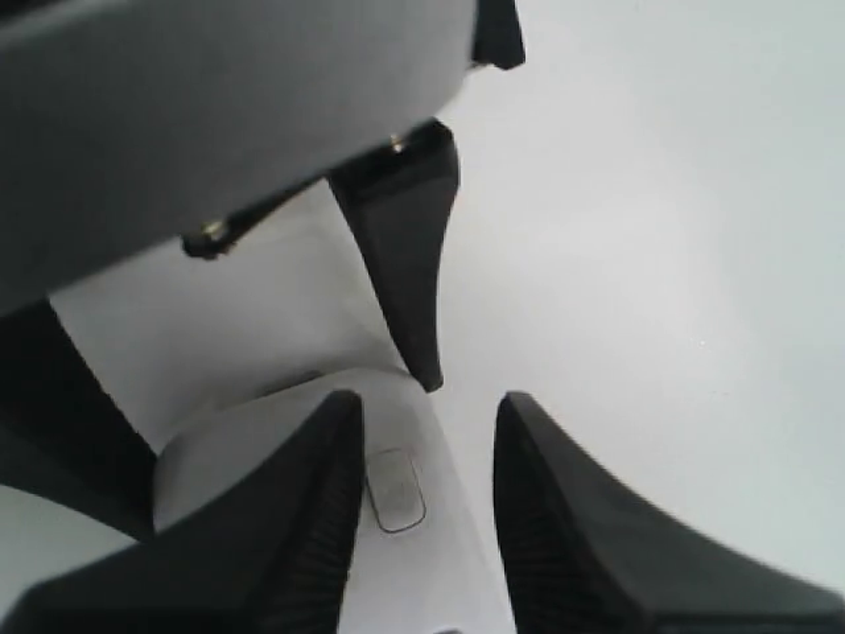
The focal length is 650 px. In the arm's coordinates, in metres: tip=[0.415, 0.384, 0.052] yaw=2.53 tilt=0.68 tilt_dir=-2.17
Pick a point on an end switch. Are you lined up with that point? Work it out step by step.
End switch: pixel (396, 489)
Where the gripper would land if lowered straight down: (425, 479)
Error right in the image ≈ -0.007 m
Error up in the image ≈ -0.002 m
Image right, in the arm's axes = (cos(yaw), sin(yaw)) = (cos(2.53), sin(2.53)) = (-0.819, 0.574)
Image up, in the arm's axes = (-sin(yaw), cos(yaw)) = (-0.574, -0.819)
Move = error right * image right + error up * image up = -0.007 * (-0.819, 0.574) + (-0.002) * (-0.574, -0.819) = (0.007, -0.002) m
Target = tip + move = (0.415, 0.384) + (0.007, -0.002) = (0.422, 0.382) m
Length of the move = sqrt(0.007^2 + (-0.002)^2) = 0.007 m
Lined up (within 0.02 m)? 0.007 < 0.02, so yes
